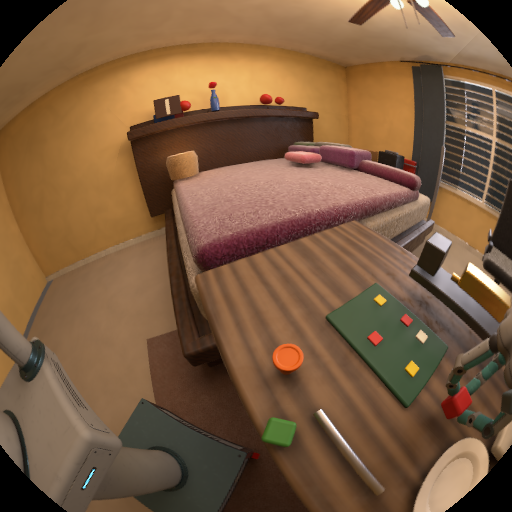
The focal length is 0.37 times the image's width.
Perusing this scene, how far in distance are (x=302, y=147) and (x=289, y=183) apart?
1274 mm

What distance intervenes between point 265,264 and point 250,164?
6.398 feet

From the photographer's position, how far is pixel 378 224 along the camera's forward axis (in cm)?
103.2

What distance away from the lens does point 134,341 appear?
3.688 feet

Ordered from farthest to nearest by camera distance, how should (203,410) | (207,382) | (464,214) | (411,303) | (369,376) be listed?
(464,214)
(207,382)
(203,410)
(411,303)
(369,376)

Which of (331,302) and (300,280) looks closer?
(331,302)

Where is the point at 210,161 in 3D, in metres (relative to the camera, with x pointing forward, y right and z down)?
(2.149, -0.568, -1.180)

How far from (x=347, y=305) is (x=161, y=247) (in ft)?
7.50

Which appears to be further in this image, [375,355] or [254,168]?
[254,168]

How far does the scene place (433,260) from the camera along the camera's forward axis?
0.26m

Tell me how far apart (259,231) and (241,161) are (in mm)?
1957

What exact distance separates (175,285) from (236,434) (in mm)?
908

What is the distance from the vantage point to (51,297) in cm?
149.5

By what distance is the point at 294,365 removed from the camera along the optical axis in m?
0.23

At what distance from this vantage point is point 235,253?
0.72m

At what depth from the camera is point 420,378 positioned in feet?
0.62

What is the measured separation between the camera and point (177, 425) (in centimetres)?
49.2

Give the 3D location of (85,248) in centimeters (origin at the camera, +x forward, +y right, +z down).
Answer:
(200.2, -247.1, -10.9)

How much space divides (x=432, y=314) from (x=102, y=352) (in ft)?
6.07

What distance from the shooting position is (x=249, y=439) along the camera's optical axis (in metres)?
0.63

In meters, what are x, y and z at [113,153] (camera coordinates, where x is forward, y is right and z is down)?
(1.649, -1.742, -1.253)

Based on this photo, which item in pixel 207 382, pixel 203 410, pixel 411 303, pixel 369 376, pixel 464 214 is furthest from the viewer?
pixel 464 214

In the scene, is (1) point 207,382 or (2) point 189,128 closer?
(1) point 207,382
